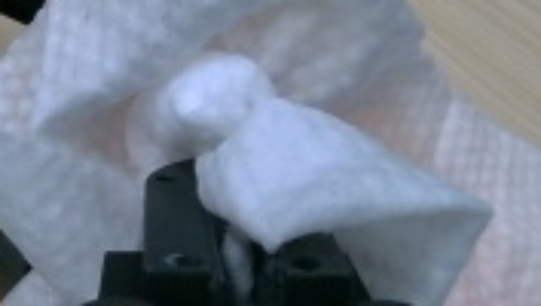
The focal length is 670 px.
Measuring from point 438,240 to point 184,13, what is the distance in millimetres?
48

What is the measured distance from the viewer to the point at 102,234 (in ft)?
0.34

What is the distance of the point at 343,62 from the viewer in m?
0.12

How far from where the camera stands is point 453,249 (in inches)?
3.92

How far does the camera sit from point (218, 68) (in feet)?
0.32

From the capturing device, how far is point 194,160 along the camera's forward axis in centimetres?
10.1

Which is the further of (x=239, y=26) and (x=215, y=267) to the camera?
(x=239, y=26)

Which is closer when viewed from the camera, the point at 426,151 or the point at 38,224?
the point at 38,224

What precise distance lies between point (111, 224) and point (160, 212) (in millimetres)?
21

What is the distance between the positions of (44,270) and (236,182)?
3.7 centimetres

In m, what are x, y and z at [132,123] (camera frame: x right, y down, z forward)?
(-0.023, -0.005, 0.110)

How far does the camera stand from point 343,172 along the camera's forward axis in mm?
91

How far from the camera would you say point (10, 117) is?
0.10m

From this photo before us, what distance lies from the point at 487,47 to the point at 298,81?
0.797 feet

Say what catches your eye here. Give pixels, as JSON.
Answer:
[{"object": "tissue", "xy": [298, 87]}]

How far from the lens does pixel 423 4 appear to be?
13.77 inches

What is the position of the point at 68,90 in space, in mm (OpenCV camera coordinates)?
(-31, -10, 99)

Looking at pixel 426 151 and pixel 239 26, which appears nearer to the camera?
pixel 239 26
